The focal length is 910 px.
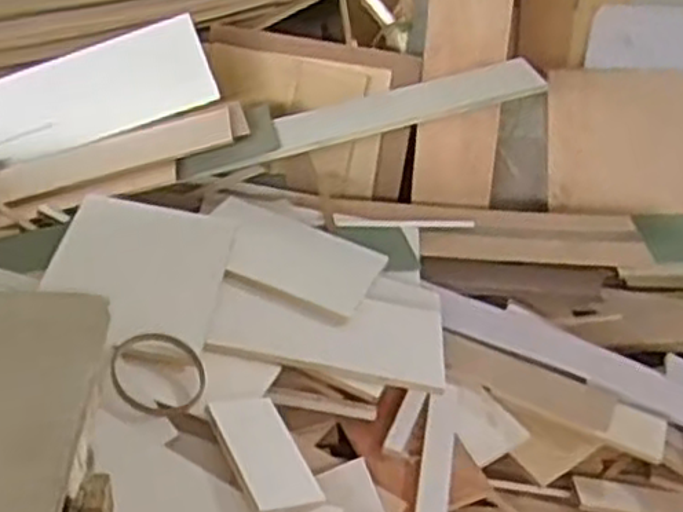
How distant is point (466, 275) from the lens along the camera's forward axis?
2111mm

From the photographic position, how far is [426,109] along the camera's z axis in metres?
2.24

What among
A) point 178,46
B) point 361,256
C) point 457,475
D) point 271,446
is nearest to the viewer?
point 271,446

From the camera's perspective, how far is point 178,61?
207.2 centimetres

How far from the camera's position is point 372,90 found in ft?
7.39

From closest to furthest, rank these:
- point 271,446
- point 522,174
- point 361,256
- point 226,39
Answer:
point 271,446 < point 361,256 < point 226,39 < point 522,174

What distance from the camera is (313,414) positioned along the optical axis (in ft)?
5.44

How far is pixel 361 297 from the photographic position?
187.1 cm

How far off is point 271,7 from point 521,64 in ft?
2.18

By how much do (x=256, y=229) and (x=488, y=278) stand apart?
58.9 cm

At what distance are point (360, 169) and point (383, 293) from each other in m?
0.50

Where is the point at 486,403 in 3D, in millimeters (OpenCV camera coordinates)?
(280, 286, 1767)

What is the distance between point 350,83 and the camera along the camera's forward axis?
2.27m

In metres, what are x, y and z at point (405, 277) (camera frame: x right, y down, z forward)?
(0.140, 0.047, 1.996)

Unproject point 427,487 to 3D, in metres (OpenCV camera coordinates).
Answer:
(0.148, 0.400, 1.575)

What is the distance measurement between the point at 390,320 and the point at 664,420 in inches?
23.30

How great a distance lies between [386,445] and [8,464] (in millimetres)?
955

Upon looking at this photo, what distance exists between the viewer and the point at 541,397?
179.0 centimetres

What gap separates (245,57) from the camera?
2344mm

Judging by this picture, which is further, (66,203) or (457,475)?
(66,203)

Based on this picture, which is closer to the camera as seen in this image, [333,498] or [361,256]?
[333,498]

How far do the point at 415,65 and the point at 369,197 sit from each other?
34.9 centimetres

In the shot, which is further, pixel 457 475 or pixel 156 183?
pixel 156 183
